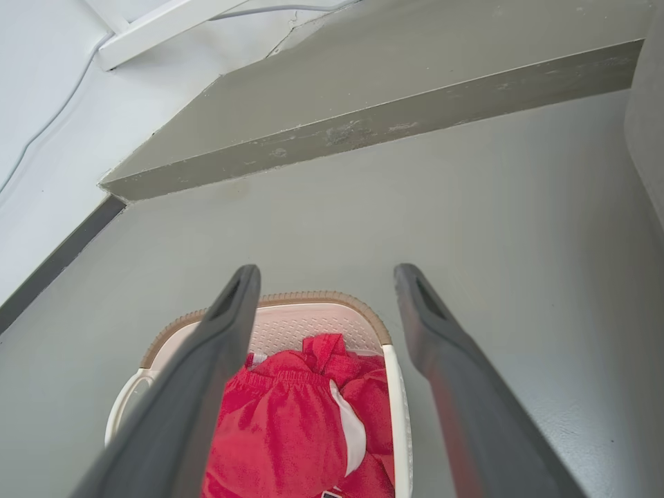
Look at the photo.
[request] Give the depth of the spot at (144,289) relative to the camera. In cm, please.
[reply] 62.0 cm
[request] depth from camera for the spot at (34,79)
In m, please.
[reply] 0.546 m
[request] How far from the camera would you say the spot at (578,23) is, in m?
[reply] 0.430 m
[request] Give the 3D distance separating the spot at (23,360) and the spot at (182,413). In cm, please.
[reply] 89.4 cm
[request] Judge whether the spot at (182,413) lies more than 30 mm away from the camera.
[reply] yes
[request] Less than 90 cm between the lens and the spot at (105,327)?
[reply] yes
